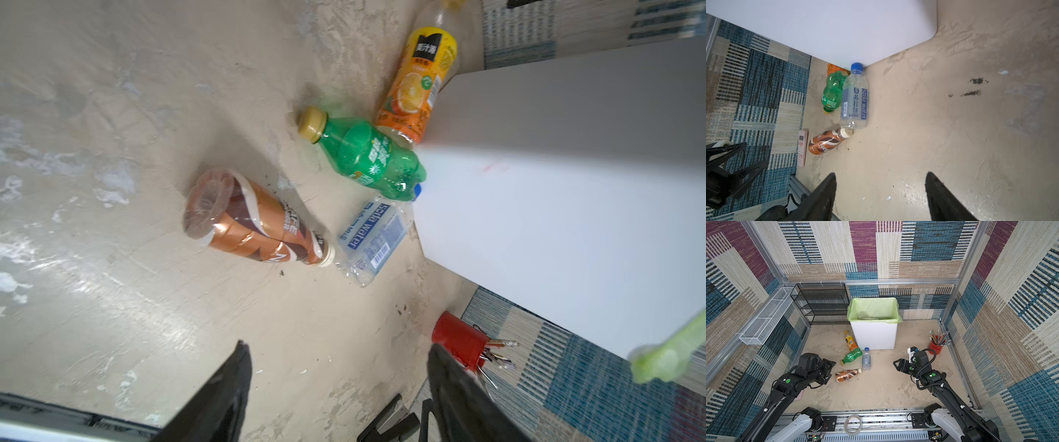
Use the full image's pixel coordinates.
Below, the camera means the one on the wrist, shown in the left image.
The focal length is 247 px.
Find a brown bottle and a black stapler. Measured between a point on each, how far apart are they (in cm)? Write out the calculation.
Brown bottle: at (252, 222), depth ~ 18.6 cm
Black stapler: at (390, 421), depth ~ 58.3 cm
Gap in the image plane ~ 48.8 cm
Depth gap = 58.3 - 18.6 = 39.7 cm
Straight-line distance = sqrt(gap in the image plane**2 + depth gap**2) = sqrt(48.8**2 + 39.7**2) = 62.9 cm
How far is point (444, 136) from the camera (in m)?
0.311
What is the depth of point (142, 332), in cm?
21.4
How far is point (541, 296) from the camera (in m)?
0.336
